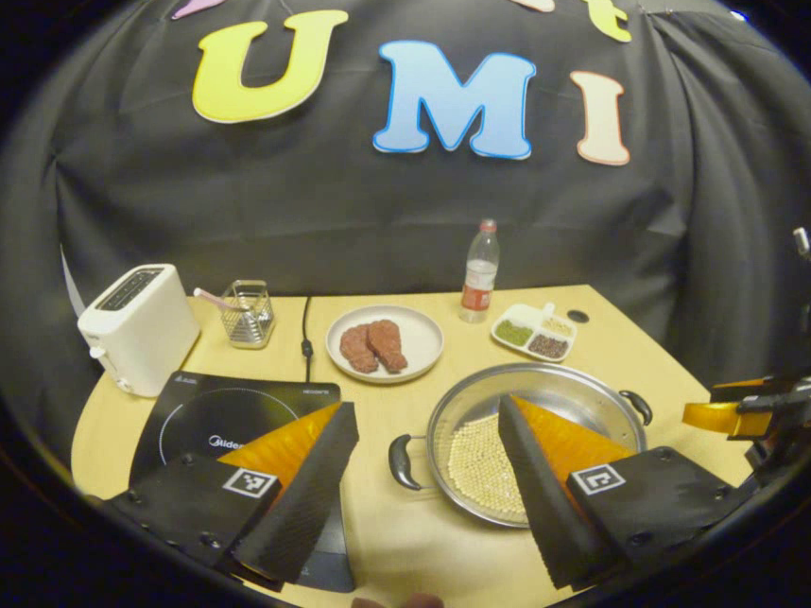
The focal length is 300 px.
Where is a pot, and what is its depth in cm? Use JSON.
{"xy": [561, 389], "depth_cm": 36.5}
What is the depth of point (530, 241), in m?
0.706
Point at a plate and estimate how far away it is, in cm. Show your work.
Position in the image: (419, 330)
Edges: (326, 344), (442, 344)
Size in the image = 442 - 326 = 116 px
True size: about 20.9 cm
Depth = focal length * true size / size in the image = 300 * 20.9 / 116 = 54.1 cm
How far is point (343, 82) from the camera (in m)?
0.461
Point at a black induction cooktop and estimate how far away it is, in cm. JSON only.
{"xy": [214, 410], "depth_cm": 28.6}
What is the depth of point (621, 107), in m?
0.551
